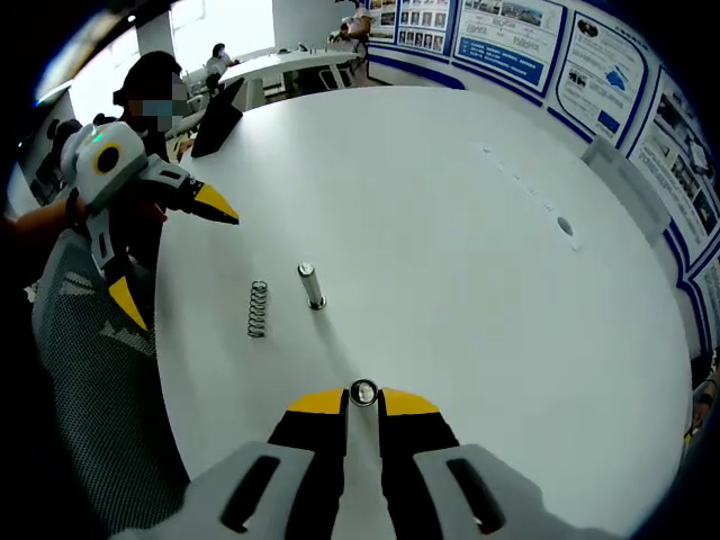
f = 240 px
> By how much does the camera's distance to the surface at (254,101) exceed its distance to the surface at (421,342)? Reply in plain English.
That's about 49.6 inches.
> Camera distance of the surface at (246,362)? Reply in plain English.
Maybe 7.1 inches.
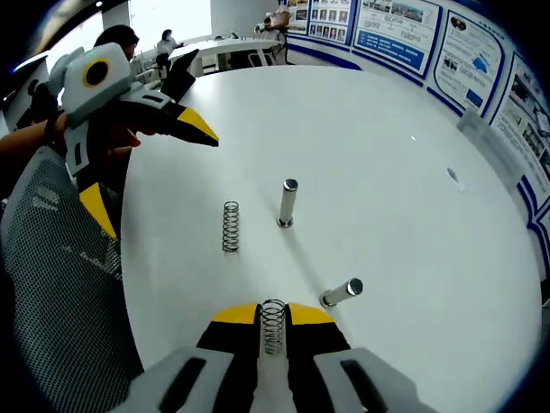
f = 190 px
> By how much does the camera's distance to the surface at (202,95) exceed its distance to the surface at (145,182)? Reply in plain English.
That's about 6.9 inches.
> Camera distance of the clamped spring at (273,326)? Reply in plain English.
Maybe 5.2 inches.
